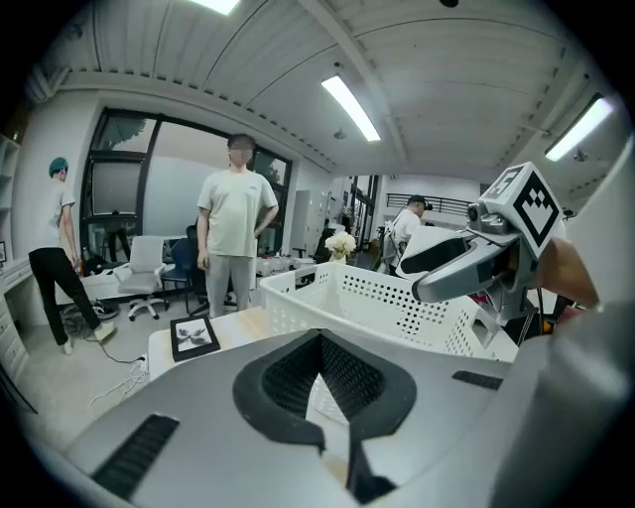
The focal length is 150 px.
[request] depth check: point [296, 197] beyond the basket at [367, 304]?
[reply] yes
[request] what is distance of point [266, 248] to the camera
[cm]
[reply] 323.2 centimetres
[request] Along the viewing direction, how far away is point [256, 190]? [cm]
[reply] 103.6 centimetres
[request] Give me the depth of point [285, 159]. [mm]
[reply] 2908 millimetres
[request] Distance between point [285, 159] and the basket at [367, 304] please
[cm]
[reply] 350.0 centimetres
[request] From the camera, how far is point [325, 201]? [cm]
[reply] 313.3 centimetres
